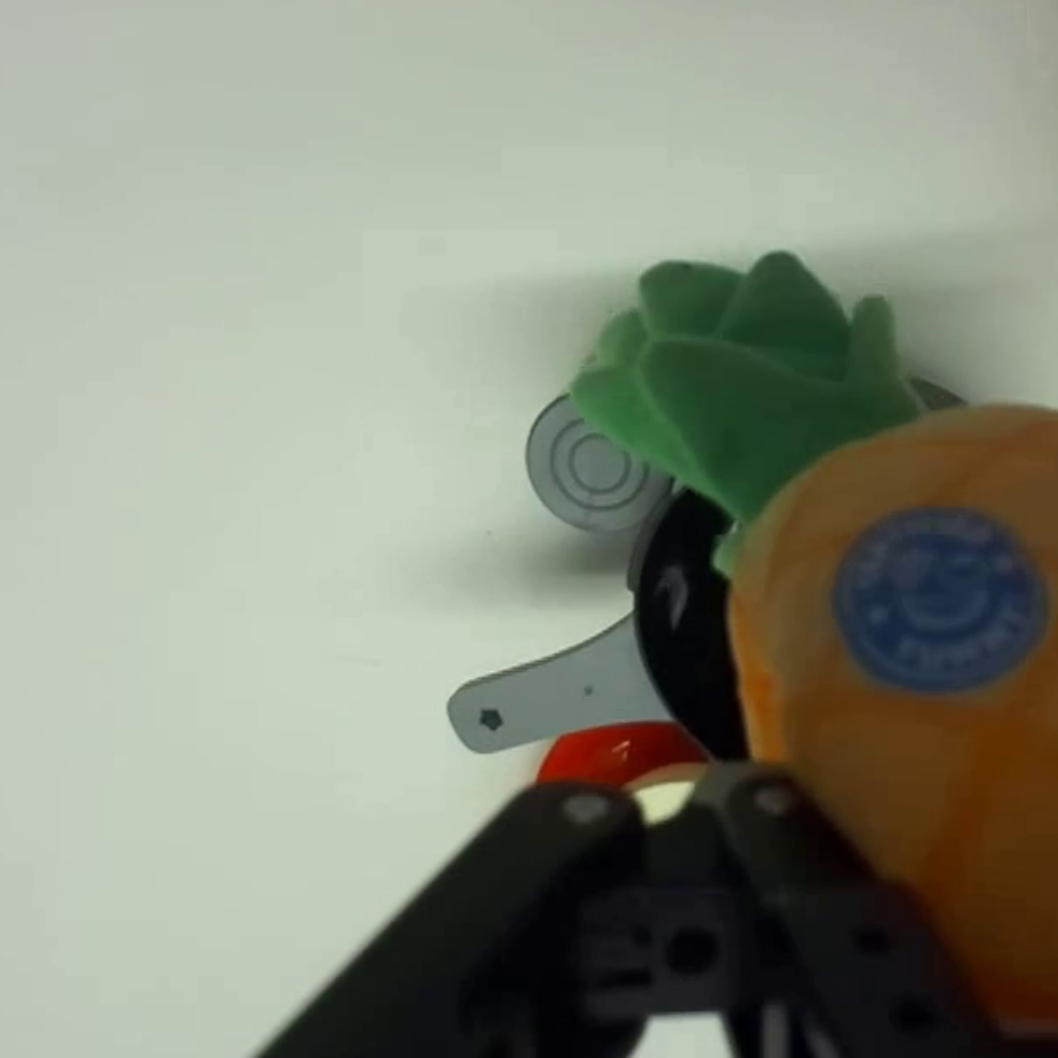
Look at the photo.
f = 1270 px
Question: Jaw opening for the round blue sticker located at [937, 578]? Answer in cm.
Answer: 2 cm

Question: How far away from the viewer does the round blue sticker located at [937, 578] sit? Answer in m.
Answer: 0.13 m

